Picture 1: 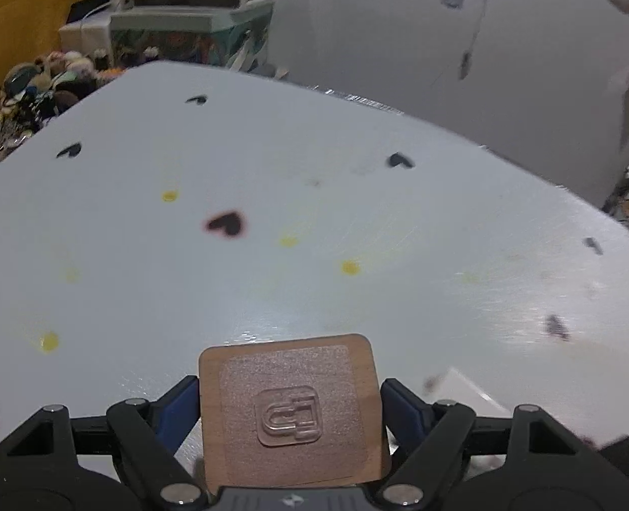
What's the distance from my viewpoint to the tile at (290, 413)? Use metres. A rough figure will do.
0.12m or so.
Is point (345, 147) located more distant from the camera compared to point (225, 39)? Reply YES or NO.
NO
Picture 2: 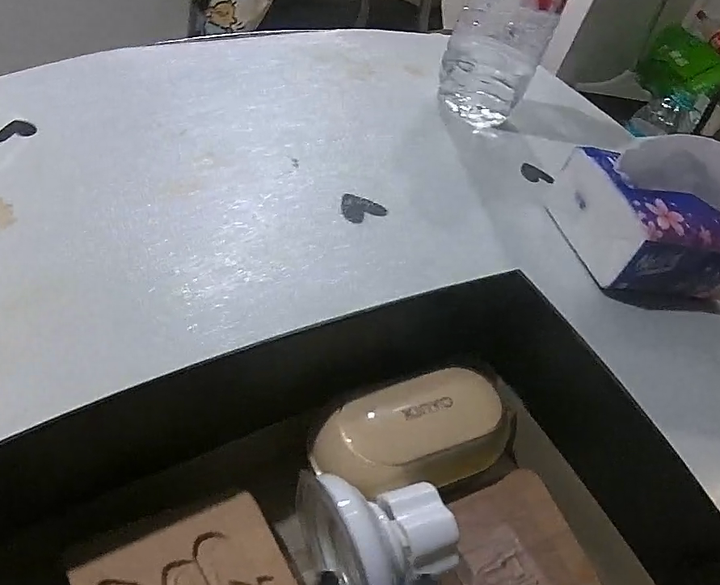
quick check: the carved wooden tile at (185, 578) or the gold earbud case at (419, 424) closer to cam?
It's the carved wooden tile.
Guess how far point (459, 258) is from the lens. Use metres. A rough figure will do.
About 0.32m from the camera.
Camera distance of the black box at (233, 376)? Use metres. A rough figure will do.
The depth is 0.16m.
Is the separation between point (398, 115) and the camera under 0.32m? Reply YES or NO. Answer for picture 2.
NO
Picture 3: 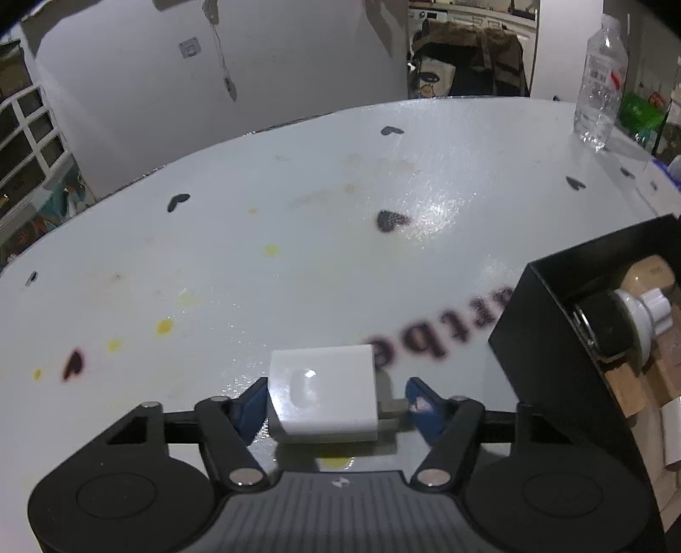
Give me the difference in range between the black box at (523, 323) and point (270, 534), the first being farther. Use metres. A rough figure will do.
About 0.09m.
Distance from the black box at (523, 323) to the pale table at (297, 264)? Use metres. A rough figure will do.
Approximately 0.15m.
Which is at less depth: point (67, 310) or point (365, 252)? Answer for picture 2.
Point (67, 310), it seems.
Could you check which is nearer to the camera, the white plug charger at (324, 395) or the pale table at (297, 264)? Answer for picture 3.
That would be the white plug charger.
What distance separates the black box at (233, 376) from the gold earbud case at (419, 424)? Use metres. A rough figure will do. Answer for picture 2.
I'd say 0.06m.
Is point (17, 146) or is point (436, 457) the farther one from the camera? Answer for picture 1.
point (17, 146)
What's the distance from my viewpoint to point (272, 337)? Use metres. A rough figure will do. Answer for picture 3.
Somewhere near 0.19m.
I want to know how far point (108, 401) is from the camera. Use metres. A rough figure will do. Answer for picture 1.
Approximately 0.19m.
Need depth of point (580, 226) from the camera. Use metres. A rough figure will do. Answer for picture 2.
0.35m.
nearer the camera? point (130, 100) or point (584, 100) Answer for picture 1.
Closer: point (130, 100)
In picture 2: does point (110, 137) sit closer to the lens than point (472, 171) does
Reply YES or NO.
YES
